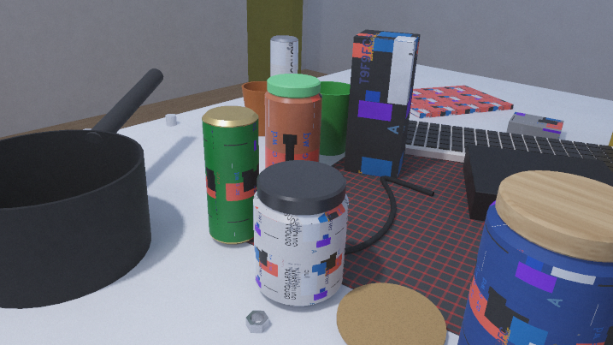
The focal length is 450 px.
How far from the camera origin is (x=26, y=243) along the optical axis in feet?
1.162

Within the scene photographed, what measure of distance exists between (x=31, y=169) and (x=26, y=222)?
0.537 ft

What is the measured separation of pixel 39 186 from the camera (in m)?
0.494

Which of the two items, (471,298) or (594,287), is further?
(471,298)

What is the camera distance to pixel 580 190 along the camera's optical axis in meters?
0.262

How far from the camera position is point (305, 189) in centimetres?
35.4

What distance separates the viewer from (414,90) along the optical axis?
3.291 feet

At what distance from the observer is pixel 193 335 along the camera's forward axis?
1.181 ft

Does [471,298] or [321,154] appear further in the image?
[321,154]

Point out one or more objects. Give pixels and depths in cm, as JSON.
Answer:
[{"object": "can", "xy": [231, 171], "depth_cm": 42.4}, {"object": "book", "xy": [453, 102], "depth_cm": 92.8}, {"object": "box", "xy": [534, 126], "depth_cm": 75.7}]

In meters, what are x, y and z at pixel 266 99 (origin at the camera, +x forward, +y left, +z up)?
(0.557, 0.050, 0.091)

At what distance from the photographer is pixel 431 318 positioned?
0.373m

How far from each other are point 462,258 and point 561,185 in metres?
0.204

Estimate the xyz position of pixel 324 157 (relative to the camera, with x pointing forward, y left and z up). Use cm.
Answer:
(67.6, -2.8, 2.2)

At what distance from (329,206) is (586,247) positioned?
178 mm

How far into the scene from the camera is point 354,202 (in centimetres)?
55.1

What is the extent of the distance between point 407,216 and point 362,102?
0.159 meters

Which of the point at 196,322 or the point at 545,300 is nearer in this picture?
the point at 545,300
